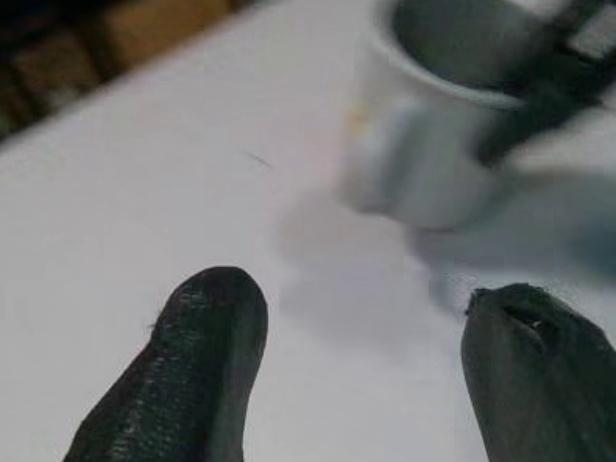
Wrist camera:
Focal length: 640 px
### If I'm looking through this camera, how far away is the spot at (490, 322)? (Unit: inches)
Approximately 3.6in.

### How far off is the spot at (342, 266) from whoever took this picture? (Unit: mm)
Approximately 329mm.

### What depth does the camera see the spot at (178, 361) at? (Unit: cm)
Approximately 7.1cm.

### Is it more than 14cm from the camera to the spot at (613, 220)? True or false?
True.

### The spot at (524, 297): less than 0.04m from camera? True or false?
False.

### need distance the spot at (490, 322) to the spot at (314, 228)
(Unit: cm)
Approximately 27.0cm.

